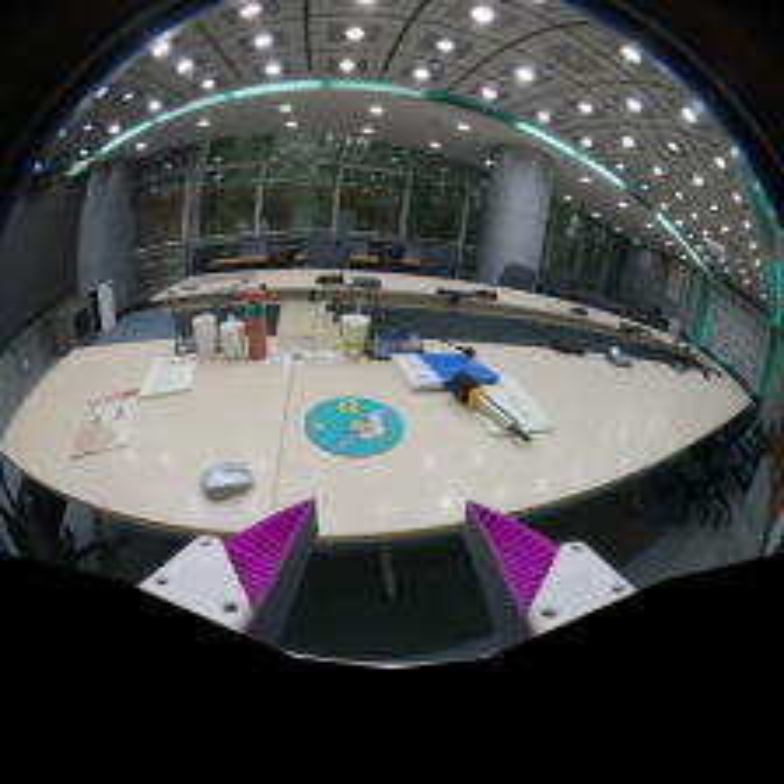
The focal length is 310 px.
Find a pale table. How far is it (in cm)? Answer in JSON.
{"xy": [421, 474], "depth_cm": 57.2}
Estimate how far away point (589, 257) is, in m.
6.450
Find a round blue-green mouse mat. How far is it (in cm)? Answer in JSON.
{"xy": [355, 428], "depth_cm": 66.9}
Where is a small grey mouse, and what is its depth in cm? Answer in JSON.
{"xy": [229, 481], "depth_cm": 45.1}
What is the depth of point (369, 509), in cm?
48.5
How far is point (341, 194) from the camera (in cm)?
455.5
